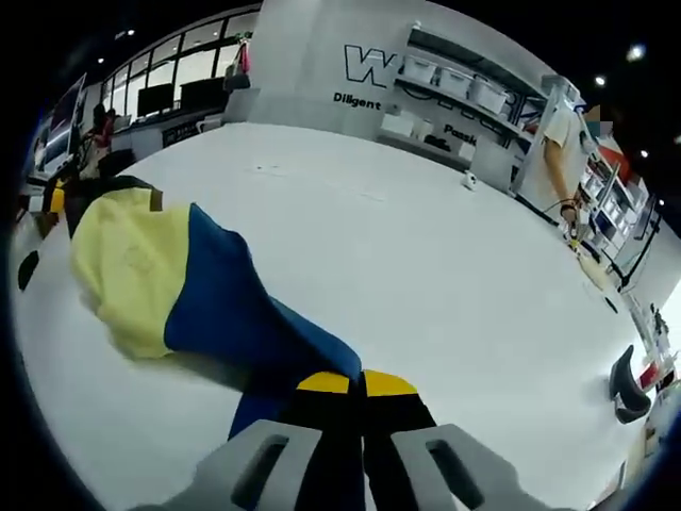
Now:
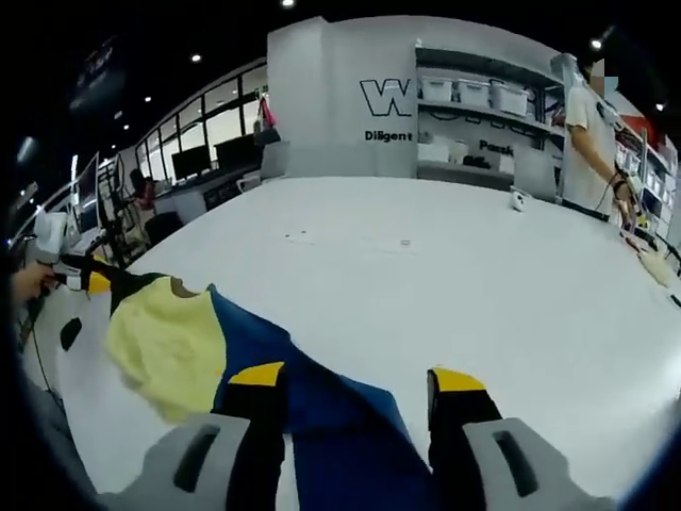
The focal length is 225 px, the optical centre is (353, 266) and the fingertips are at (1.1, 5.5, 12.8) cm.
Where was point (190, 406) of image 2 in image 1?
[144, 324]
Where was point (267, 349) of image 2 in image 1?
[232, 269]
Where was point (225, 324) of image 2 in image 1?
[195, 241]
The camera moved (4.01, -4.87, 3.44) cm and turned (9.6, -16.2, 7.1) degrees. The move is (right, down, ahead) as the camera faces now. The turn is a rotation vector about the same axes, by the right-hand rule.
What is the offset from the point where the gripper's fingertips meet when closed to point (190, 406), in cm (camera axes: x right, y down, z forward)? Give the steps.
In image 1: (144, 324)
Lens distortion: too large to triangulate
Depth ≈ 14.0 cm
Right of the camera ≈ -15.6 cm
Down from the camera ≈ 13.4 cm
Offset = (right, down, depth) - fingertips = (-15.6, 13.4, 14.0) - (1.1, 5.5, 12.8) = (-16.7, 7.9, 1.2) cm
Between the fingers? no
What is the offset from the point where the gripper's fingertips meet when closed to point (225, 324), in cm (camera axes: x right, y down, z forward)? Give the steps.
In image 1: (195, 241)
Lens distortion: too large to triangulate
Depth ≈ 21.7 cm
Right of the camera ≈ -14.5 cm
Down from the camera ≈ 6.4 cm
Offset = (right, down, depth) - fingertips = (-14.5, 6.4, 21.7) - (1.1, 5.5, 12.8) = (-15.6, 0.9, 8.9) cm
Between the fingers? no
